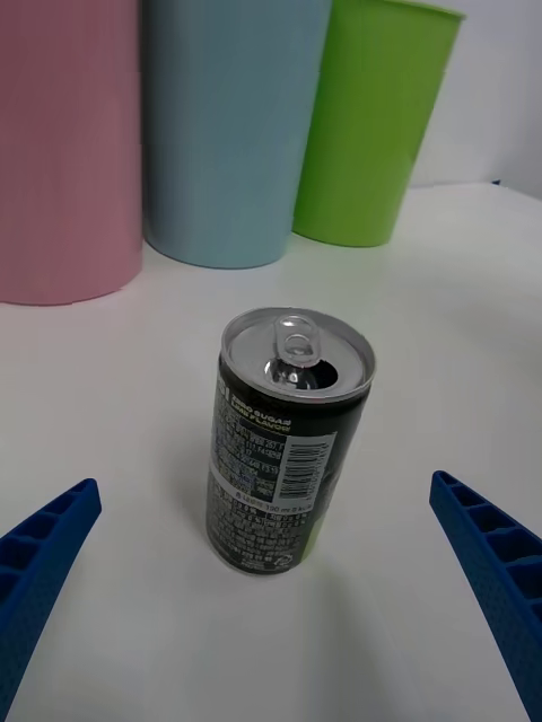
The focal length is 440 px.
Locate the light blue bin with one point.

(233, 124)

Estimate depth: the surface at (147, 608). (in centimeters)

17.3 cm

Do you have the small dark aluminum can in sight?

Yes

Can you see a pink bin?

Yes

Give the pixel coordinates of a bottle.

I can't see the bottle here.

